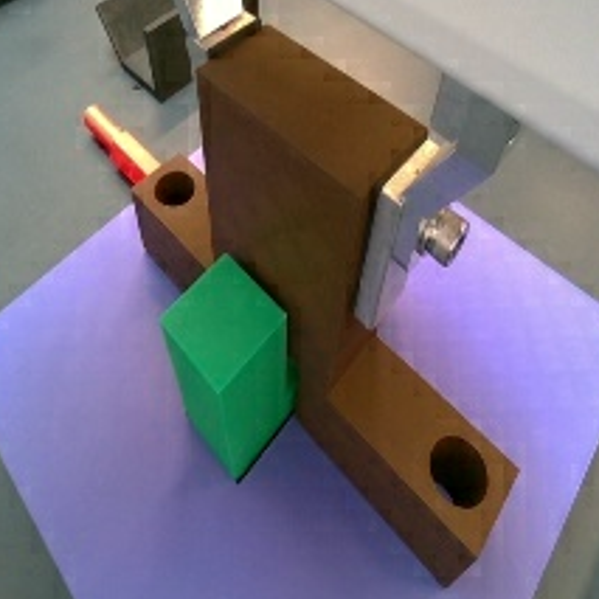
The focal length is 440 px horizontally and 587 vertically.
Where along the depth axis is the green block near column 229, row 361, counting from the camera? roughly 0.136 m
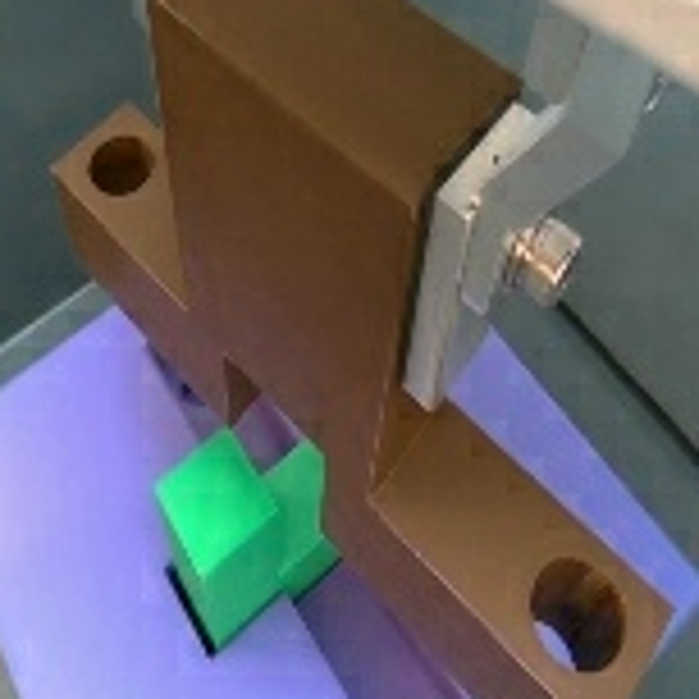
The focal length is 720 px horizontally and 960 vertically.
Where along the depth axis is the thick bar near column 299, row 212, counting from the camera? roughly 0.125 m
